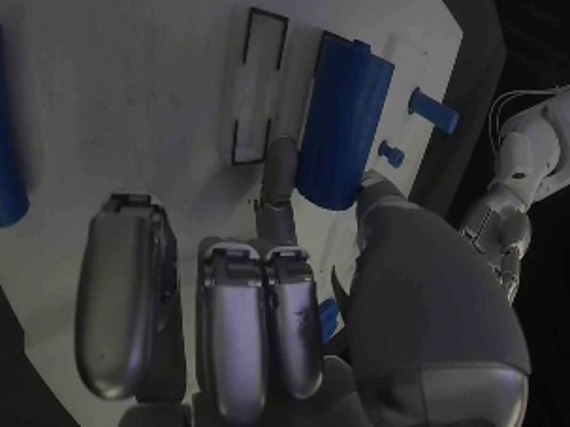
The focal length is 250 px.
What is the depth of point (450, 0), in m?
0.203
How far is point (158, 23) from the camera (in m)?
0.071
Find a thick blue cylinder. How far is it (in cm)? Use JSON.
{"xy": [350, 83], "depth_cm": 9.6}
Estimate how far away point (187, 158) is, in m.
0.104
